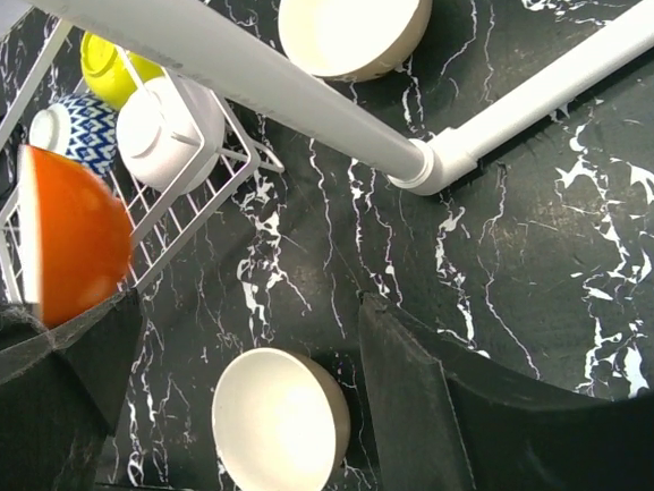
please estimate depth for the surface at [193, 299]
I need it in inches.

The surface at [193, 299] has a depth from the camera of 19.6 inches.

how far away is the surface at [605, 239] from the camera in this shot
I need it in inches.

Seen from the camera, the surface at [605, 239] lies at a depth of 12.5 inches.

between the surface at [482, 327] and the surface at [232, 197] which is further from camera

Checking the surface at [482, 327] against the surface at [232, 197], the farther from the camera turns out to be the surface at [232, 197].

